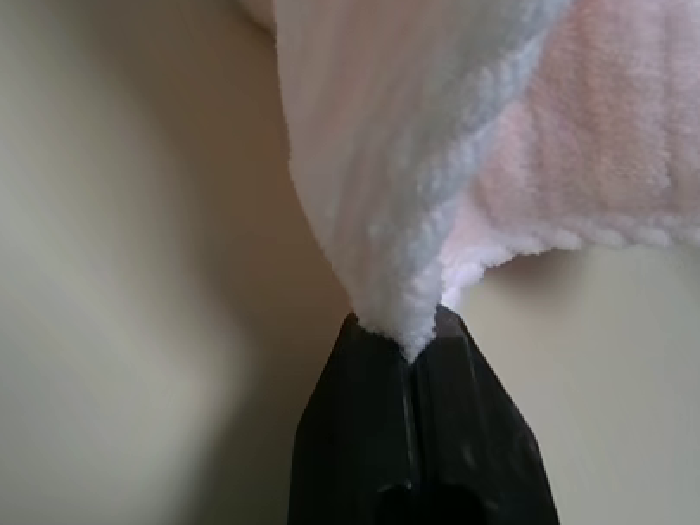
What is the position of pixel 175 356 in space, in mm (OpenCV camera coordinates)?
(-29, 16, 112)

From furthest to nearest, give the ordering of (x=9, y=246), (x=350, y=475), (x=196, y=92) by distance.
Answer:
(x=196, y=92) > (x=9, y=246) > (x=350, y=475)

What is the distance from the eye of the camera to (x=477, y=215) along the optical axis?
0.132 m

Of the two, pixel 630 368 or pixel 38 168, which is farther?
pixel 630 368

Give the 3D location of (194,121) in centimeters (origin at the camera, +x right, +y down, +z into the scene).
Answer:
(-3.3, -3.0, 14.4)

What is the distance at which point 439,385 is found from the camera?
0.088 m

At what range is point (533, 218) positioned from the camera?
0.434 ft

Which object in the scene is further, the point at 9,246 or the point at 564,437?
the point at 564,437

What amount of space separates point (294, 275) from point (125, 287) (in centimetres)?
3.5

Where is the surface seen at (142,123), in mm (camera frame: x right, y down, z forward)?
(-41, -28, 136)

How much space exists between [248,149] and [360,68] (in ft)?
0.211

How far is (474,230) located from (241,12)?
88 millimetres

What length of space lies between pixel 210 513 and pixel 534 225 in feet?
0.258

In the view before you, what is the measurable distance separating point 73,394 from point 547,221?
89mm

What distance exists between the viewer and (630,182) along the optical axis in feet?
0.410

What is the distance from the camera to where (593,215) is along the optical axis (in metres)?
0.130

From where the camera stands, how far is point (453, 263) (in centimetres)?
13.2

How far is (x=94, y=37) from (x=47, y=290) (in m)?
0.063

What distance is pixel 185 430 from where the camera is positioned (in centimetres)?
10.6

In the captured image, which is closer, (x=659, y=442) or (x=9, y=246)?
(x=9, y=246)

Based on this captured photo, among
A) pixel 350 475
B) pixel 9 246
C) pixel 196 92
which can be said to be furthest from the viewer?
pixel 196 92

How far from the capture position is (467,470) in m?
0.076

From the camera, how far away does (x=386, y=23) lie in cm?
8.5
